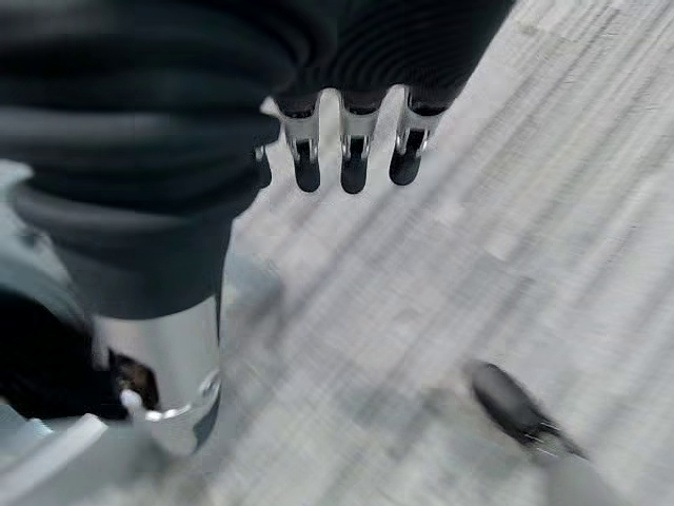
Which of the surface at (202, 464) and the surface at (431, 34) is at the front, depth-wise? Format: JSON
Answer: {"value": "surface at (431, 34)"}
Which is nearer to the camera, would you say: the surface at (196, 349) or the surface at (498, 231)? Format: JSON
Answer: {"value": "surface at (196, 349)"}
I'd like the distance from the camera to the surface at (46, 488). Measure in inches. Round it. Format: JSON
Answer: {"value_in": 17}
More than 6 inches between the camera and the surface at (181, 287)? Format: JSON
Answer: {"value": false}
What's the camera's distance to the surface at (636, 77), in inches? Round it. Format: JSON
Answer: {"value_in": 23}
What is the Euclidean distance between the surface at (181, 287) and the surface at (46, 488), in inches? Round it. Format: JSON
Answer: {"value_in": 22}
